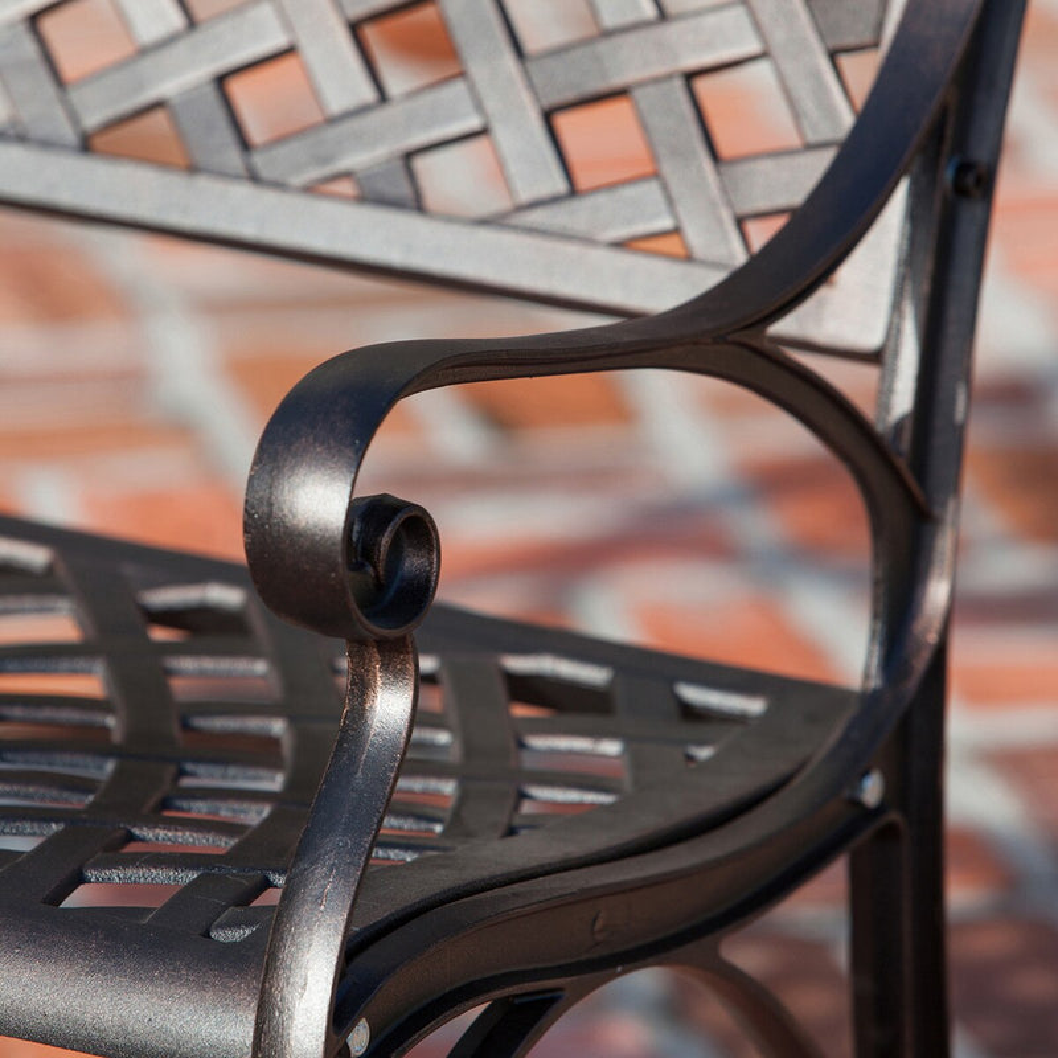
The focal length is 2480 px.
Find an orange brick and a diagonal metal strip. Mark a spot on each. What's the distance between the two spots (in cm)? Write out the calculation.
Orange brick: pixel (737, 638), depth ≈ 212.6 cm
Diagonal metal strip: pixel (372, 136), depth ≈ 152.4 cm
Difference across the image ≈ 43.2 cm
Depth difference = 212.6 − 152.4 = 60.2 cm
Distance = √(difference across the image² + depth difference²) = √(43.2² + 60.2²) = 74.1 cm
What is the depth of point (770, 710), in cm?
132.1
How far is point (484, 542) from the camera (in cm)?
219.1
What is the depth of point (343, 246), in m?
1.51
